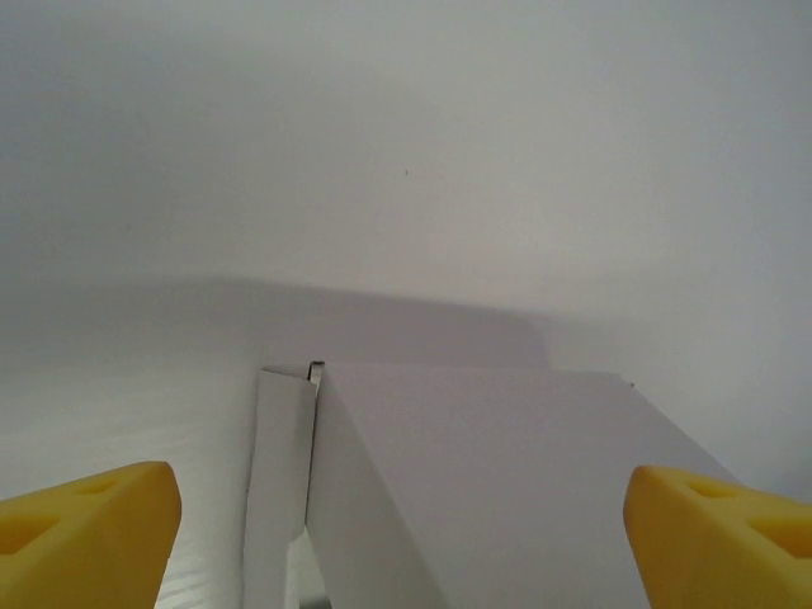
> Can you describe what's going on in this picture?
A pale, box-like object with a flat top and a flap-like strip along its left side sits between two yellow gripper fingers. Behind it is a plain, whitish surface with soft shadows, and the whole view is fairly dim.
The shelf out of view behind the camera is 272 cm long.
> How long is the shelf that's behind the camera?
The shelf behind the camera is 272 cm long.
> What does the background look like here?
It is a plain, smooth, whitish-grey surface with soft shadows across it.
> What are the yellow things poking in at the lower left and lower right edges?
They look like the yellow fingertips of the gripper that the camera is mounted on.
> Report the box at (508, 495)'s offset above or below the gripper's aim line in the gripper frame. Use a full sentence.
To line the gripper up with the box at (508, 495) in its own frame, it must move 3.2 cm down.
